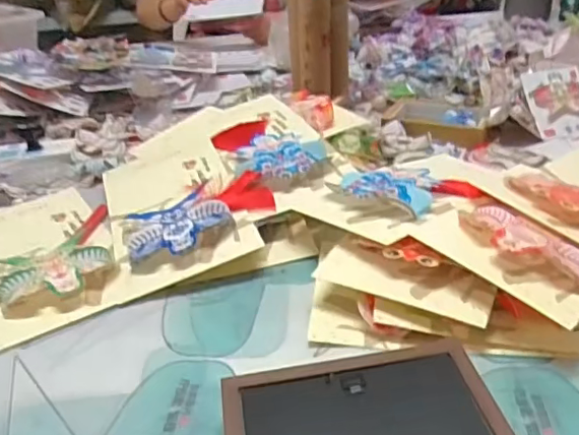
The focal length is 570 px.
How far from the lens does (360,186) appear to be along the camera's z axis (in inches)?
26.41

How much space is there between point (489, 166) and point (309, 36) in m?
0.40

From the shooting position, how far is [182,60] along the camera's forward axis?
130.8 centimetres

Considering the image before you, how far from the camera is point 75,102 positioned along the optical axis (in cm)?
112.0

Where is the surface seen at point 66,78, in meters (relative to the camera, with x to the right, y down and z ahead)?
(-0.453, -0.282, 1.161)

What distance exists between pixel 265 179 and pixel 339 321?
258 millimetres

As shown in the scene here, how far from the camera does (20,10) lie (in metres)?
1.72

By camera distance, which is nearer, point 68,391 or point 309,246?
point 68,391

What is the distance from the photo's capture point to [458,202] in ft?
2.16

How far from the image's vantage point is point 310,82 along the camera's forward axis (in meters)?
1.08

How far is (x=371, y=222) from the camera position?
618 mm

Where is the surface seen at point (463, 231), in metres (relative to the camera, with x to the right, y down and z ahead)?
(0.183, 0.014, 0.599)

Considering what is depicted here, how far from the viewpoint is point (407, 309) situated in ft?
1.83

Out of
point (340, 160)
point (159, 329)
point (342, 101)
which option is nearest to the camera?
point (159, 329)

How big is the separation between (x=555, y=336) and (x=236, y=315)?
0.32 m

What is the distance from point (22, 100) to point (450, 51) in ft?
3.13

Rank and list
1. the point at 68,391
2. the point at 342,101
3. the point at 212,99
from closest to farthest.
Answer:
1. the point at 68,391
2. the point at 342,101
3. the point at 212,99

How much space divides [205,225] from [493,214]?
33.3 centimetres

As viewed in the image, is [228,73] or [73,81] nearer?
[73,81]

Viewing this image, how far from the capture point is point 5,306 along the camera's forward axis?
638 mm

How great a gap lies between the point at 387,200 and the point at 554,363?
0.770 feet

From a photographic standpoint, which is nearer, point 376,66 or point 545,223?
point 545,223

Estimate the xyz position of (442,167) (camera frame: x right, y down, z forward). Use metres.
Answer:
(0.234, -0.077, 0.872)
